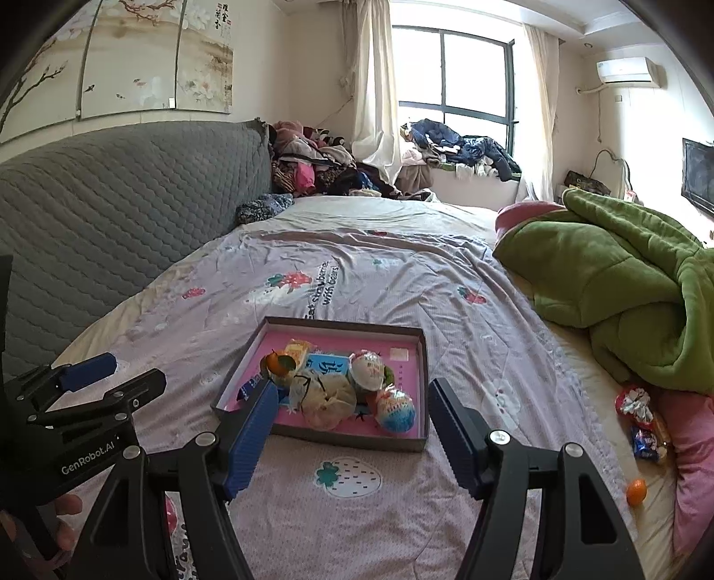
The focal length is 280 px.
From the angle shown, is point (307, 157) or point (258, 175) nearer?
point (258, 175)

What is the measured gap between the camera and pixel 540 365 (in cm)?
39.9

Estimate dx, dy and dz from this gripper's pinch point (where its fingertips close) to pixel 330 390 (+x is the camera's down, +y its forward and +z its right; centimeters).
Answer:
(6.2, 20.4, -3.2)

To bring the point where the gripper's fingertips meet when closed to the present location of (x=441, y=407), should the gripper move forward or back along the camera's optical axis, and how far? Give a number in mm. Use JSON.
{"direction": "back", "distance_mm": 31}

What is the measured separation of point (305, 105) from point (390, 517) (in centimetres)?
293.3

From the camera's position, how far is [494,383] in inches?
15.38

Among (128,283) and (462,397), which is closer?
(462,397)

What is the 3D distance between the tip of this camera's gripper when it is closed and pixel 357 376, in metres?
0.228

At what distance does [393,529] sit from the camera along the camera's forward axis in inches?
8.70

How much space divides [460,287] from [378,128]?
83.23 inches

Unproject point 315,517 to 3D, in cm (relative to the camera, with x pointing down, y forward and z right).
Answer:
(22.0, 23.1, -4.2)

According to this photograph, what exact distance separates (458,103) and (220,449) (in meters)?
3.652

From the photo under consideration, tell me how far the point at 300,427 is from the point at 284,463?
5.2cm

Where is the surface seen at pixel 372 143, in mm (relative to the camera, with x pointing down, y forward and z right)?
(-1466, 2058, 156)

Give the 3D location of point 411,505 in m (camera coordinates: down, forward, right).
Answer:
(0.216, 0.247, 0.064)

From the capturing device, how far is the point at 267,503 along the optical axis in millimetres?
244

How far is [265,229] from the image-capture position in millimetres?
1077

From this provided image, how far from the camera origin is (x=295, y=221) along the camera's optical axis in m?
1.158

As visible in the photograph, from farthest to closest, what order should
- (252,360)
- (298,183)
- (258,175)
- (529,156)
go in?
(529,156), (298,183), (258,175), (252,360)

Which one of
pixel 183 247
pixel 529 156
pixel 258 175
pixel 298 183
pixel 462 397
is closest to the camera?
pixel 462 397

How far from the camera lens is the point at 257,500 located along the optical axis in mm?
246

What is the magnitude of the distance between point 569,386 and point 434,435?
274mm

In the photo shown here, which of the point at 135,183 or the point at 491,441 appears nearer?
the point at 491,441

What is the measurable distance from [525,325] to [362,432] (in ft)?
1.282

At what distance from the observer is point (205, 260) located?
78.3 centimetres

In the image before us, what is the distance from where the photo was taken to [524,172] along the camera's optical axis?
225.3 cm

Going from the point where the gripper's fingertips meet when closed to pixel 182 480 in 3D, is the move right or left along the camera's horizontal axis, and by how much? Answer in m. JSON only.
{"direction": "left", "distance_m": 0.050}
